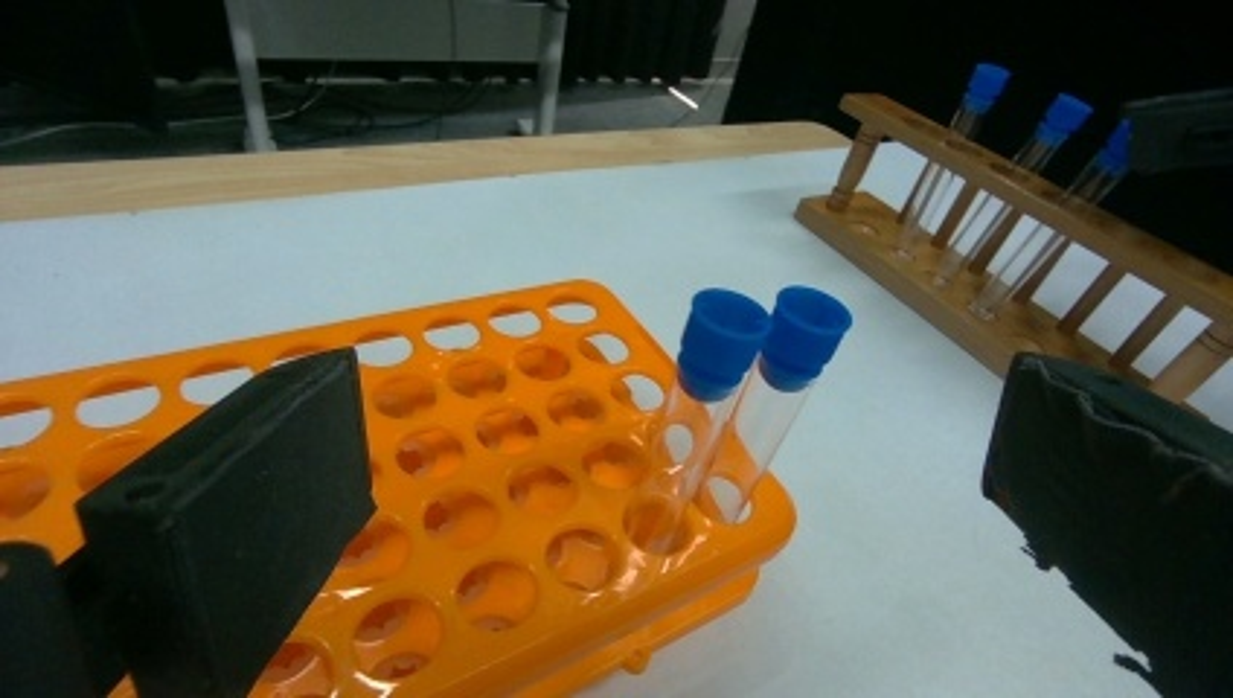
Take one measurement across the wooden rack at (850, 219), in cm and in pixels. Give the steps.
Physical size ≈ 21.4 cm
Opposite edges: (837, 180), (1211, 375)
Size in the image = √((1211 - 837)² + (375 - 180)²) = 422 px
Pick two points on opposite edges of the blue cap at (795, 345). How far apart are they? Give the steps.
Physical size ≈ 2.2 cm
Opposite edges: (776, 384), (822, 293)
Size in the image = √((822 - 776)² + (384 - 293)²) = 102 px
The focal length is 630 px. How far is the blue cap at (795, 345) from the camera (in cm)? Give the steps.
Distance = focal length · physical size / size in the image = 630 · 2.2 / 102 = 13.6 cm
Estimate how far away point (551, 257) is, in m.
0.340
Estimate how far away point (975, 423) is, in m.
0.300
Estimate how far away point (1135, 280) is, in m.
0.458
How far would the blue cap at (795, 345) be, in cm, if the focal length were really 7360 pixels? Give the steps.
Distance = focal length · physical size / size in the image = 7360 · 2.2 / 102 = 158.7 cm
